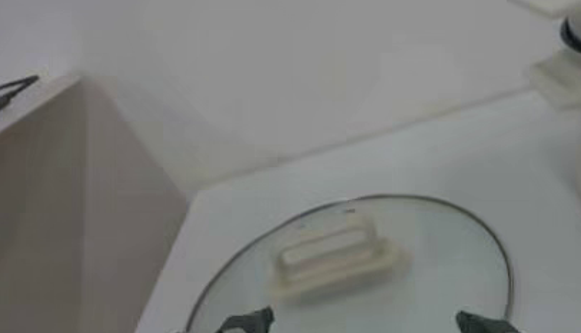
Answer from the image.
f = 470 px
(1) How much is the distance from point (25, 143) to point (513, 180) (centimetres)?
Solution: They're about 64.1 centimetres apart.
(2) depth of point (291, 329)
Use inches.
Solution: Around 15.0 inches.
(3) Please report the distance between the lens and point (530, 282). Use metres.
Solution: The depth is 0.330 metres.
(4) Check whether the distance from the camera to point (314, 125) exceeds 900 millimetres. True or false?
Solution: false
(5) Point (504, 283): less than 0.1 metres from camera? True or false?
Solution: false
